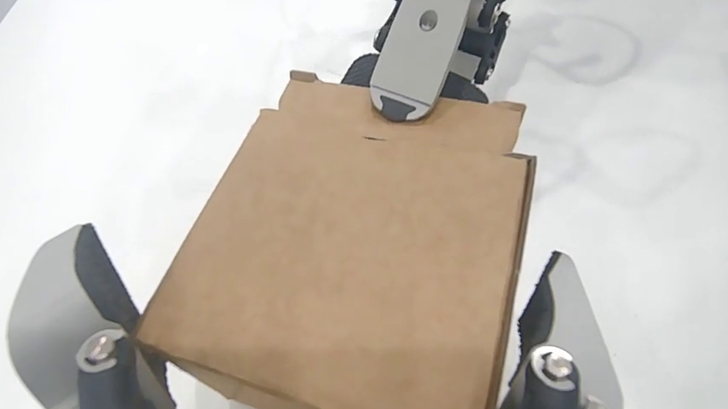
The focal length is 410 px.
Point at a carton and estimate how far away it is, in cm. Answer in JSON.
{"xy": [344, 273], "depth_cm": 10.1}
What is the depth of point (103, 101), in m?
0.27
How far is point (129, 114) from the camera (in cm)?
25.6
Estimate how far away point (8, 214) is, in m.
0.22
